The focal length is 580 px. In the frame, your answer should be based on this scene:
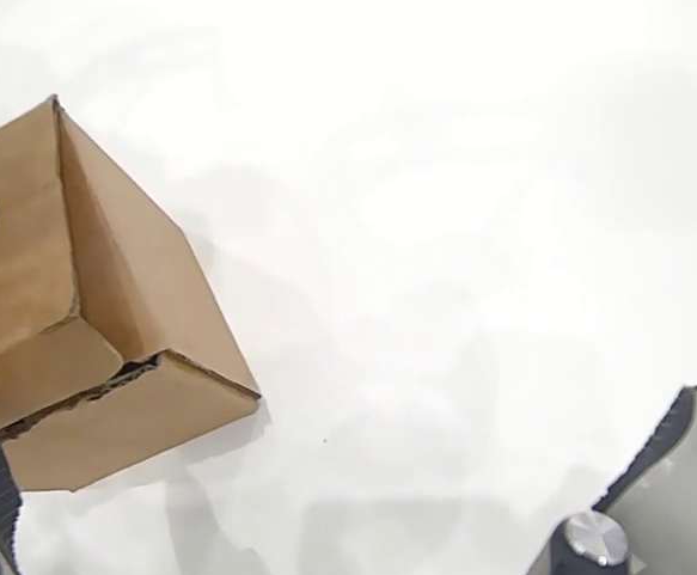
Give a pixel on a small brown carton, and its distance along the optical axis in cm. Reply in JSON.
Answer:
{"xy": [115, 310], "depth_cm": 11.3}

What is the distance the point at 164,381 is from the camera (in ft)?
0.426

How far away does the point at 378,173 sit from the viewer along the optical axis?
219 millimetres

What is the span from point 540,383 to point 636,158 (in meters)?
0.086

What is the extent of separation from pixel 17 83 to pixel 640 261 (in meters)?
0.269

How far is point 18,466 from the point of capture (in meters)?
0.136

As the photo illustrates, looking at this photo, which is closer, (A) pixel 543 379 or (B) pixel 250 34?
(A) pixel 543 379

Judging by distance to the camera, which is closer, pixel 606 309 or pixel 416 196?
pixel 606 309

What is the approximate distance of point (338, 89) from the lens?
0.763 ft

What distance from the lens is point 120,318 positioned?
0.114 meters

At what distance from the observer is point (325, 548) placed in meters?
0.179

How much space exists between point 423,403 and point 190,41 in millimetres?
180

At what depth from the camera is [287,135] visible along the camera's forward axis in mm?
229

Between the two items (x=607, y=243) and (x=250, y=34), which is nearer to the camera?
(x=607, y=243)

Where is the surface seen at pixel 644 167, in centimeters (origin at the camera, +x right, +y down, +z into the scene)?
(9.9, -4.0, 20.7)

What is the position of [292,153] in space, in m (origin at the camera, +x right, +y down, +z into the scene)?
(-0.024, -0.051, 0.226)

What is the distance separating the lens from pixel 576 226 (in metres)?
0.203

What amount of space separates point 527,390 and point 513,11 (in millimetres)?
145
